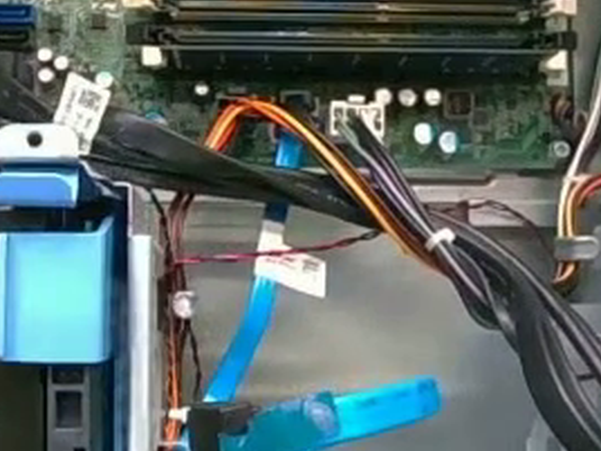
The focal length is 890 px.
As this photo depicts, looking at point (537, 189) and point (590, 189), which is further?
point (537, 189)

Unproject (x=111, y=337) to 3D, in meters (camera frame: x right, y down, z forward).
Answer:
(-0.040, 0.023, 0.184)

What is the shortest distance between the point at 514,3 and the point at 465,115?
4.5cm

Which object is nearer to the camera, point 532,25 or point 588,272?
point 588,272

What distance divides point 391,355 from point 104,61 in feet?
0.502

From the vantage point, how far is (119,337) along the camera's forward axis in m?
0.190

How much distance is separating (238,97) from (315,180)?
4.3 cm

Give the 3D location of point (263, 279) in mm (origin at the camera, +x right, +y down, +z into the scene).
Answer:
(-11, 16, 270)

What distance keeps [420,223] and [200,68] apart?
10.1 centimetres

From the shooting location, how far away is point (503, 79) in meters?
0.331

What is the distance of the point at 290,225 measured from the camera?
299mm

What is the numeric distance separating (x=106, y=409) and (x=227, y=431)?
0.051m

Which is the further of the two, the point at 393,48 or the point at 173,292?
the point at 393,48

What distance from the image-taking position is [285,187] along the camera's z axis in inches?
10.48

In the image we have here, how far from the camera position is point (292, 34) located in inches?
12.38

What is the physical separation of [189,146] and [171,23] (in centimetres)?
8.4

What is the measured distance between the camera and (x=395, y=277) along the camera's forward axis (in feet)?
1.127

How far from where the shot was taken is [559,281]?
0.999ft

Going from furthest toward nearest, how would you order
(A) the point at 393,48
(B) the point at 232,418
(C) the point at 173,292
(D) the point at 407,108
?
(D) the point at 407,108 → (A) the point at 393,48 → (C) the point at 173,292 → (B) the point at 232,418

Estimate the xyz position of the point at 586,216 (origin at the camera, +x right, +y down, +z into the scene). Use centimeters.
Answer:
(9.9, -0.3, 31.3)

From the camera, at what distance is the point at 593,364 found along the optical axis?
0.244 meters

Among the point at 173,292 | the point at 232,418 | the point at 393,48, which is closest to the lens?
the point at 232,418

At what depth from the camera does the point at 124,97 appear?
32.1cm
